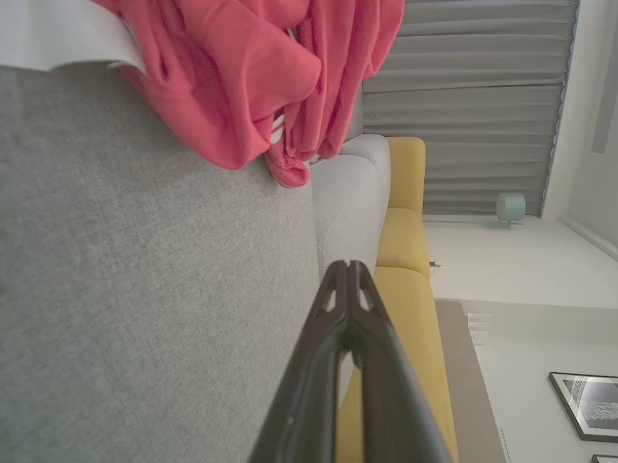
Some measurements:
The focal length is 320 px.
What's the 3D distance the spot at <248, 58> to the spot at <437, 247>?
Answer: 2.87 m.
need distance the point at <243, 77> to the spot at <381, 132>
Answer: 3.62 m.
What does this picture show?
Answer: A sideways view of a room from a camera behind a dark gripper, with crumpled coral-red fabric on a grey upholstered surface, yellow upholstered furniture, grey curtains and a framed picture on a white wall.
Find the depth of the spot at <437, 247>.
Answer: 2.73 m.
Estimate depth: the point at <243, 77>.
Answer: 0.12 m.
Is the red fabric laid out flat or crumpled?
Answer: Crumpled
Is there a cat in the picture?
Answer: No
